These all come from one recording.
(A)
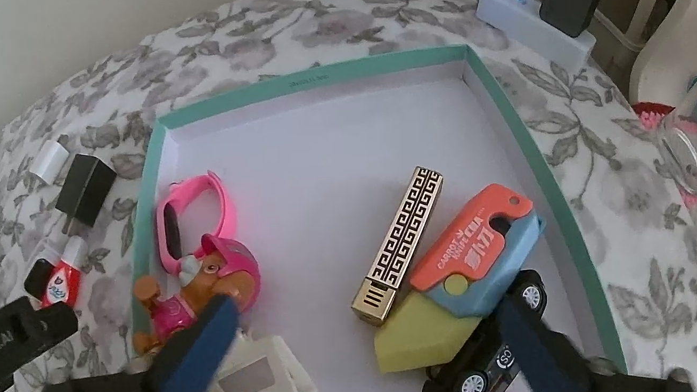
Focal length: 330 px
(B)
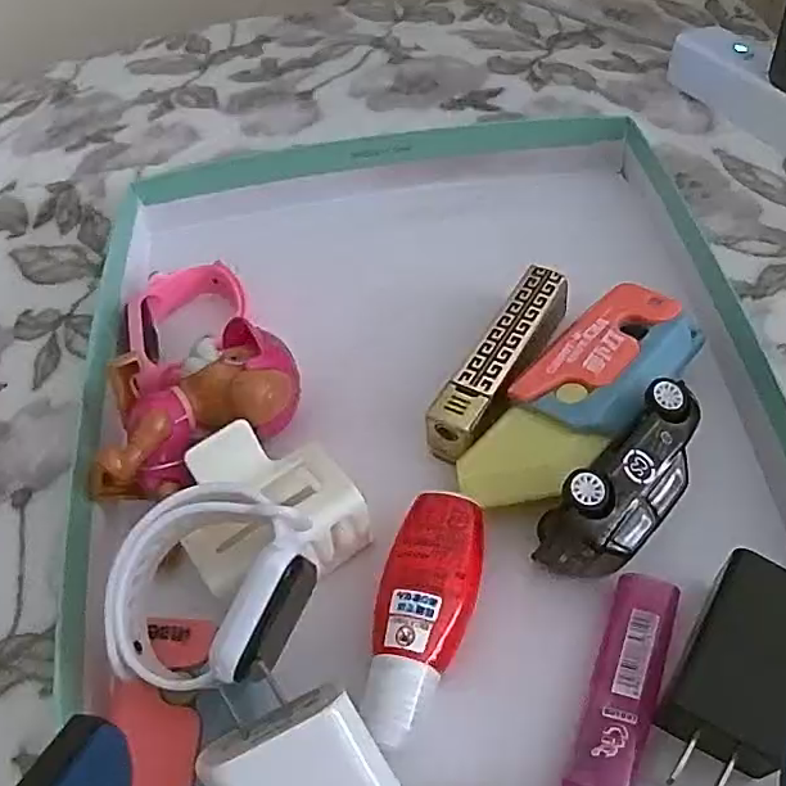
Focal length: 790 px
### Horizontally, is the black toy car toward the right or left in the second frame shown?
Right

